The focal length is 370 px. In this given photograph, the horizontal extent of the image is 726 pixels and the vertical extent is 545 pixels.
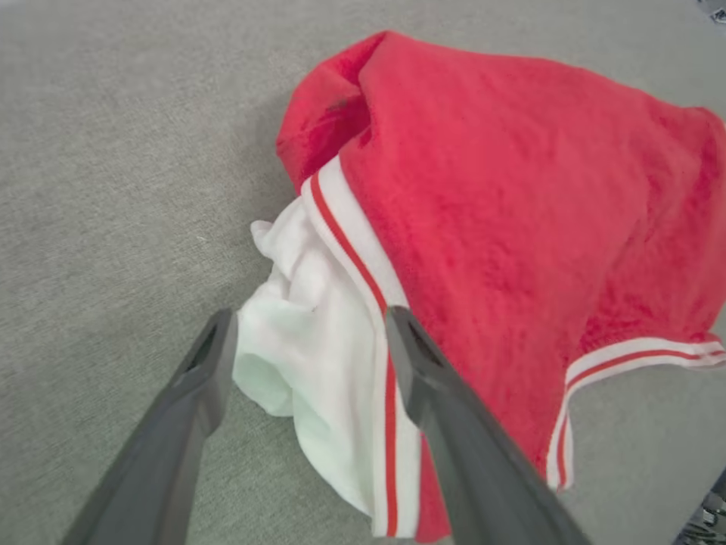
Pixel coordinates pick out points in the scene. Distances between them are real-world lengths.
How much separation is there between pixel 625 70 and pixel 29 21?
0.479 m

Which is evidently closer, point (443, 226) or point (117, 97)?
point (443, 226)

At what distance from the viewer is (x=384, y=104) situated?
158 mm

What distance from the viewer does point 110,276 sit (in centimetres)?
15.5

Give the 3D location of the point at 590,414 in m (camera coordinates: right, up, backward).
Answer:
(0.129, -0.081, -0.227)

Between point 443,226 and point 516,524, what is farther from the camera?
point 443,226

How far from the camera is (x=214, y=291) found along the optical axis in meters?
0.167

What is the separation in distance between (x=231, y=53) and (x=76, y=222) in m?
0.142

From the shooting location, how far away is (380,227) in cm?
14.6

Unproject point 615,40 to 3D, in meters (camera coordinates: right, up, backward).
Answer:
(0.247, 0.226, -0.372)

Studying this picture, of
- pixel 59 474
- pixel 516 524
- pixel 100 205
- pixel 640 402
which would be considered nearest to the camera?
pixel 516 524

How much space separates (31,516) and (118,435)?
0.135 ft

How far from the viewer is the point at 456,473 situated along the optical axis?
0.218 feet

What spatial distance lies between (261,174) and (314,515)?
6.53 inches

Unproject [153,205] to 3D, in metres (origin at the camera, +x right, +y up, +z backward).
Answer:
(-0.104, 0.033, -0.171)

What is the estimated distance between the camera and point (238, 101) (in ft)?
0.680

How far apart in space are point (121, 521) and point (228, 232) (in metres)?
0.145

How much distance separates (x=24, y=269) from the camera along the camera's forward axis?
14.4cm

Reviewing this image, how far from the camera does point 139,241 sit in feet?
0.536

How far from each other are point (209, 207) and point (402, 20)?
0.220m

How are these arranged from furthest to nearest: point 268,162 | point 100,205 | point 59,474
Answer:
point 268,162
point 100,205
point 59,474

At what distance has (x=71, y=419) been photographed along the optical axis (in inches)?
5.28

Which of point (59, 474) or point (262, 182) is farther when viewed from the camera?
point (262, 182)
